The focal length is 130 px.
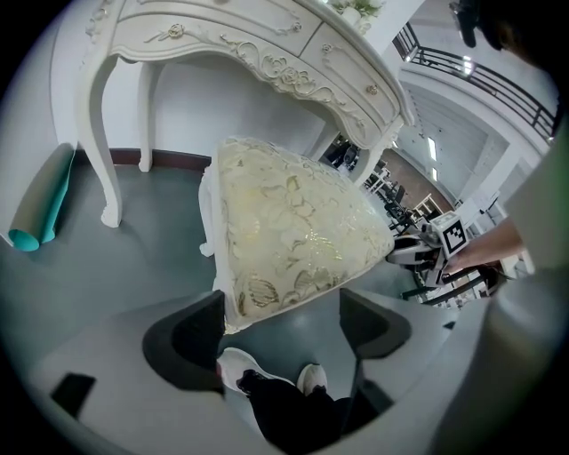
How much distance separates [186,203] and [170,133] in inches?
15.17

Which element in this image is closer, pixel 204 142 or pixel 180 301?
pixel 180 301

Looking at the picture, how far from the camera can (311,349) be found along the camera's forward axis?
40.2 centimetres

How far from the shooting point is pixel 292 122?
0.630 metres

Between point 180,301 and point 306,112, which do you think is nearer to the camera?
point 180,301

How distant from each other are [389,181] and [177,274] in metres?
6.997

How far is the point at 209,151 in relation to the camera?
64.6cm

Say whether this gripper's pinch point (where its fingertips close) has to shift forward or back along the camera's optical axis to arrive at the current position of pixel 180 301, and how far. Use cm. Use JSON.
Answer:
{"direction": "back", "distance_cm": 5.5}

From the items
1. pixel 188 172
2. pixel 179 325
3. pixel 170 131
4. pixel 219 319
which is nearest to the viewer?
pixel 179 325

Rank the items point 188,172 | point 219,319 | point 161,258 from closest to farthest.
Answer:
point 219,319, point 161,258, point 188,172

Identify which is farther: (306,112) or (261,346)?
(306,112)

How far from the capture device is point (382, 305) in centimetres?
5.1

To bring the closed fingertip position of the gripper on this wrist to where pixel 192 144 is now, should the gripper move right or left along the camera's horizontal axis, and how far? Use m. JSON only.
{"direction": "left", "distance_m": 0.488}

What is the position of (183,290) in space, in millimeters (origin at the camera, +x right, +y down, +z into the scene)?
(-324, 208, 363)

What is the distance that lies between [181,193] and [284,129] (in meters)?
0.645

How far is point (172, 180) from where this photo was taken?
22.74 inches

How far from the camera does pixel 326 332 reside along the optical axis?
0.464m

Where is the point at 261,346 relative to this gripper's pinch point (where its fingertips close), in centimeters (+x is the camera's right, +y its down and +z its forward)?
(-7.4, 33.8, 24.6)

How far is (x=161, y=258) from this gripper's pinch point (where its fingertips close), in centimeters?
51.5

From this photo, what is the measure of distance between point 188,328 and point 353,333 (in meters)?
0.088

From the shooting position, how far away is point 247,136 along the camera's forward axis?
25.22 inches

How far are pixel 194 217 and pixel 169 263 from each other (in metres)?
0.229

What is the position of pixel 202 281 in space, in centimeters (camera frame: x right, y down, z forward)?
(-27.6, 18.8, 41.0)

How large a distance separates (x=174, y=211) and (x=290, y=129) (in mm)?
731

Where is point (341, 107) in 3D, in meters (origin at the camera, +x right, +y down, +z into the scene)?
(0.160, -0.322, 0.271)

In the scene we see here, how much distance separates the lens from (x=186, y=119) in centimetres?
46.0

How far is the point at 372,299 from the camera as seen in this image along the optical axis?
0.194 ft
